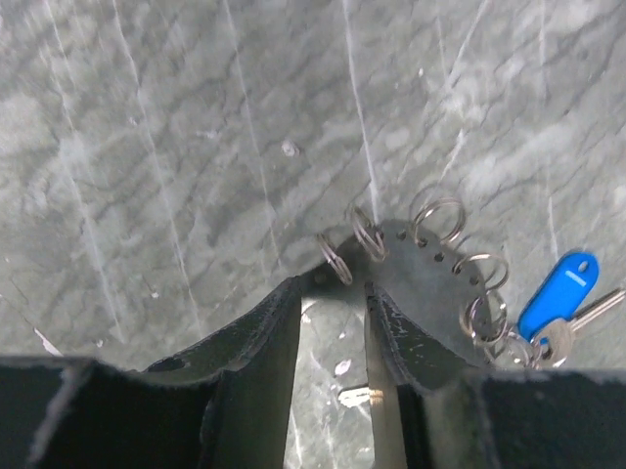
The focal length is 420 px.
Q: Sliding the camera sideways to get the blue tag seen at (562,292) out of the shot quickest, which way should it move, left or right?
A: left
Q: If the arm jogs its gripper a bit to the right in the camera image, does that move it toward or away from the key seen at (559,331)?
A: toward
